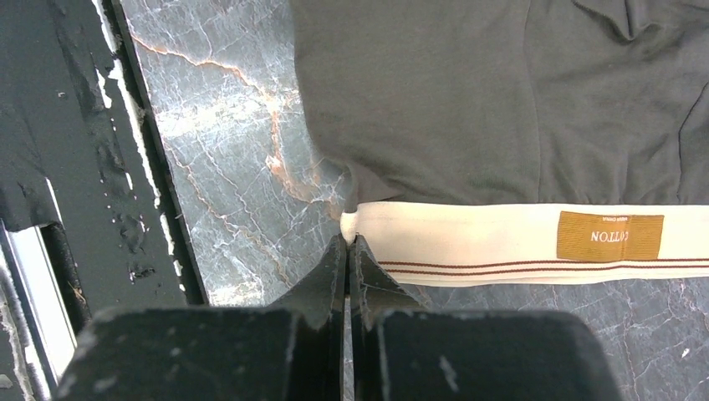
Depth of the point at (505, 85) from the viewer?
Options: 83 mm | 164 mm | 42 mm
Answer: 164 mm
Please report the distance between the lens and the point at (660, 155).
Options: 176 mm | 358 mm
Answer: 176 mm
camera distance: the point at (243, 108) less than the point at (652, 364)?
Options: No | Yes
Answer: Yes
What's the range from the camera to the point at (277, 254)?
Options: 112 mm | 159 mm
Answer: 159 mm
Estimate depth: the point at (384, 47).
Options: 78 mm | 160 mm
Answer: 160 mm
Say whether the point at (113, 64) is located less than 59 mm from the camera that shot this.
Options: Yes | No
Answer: No
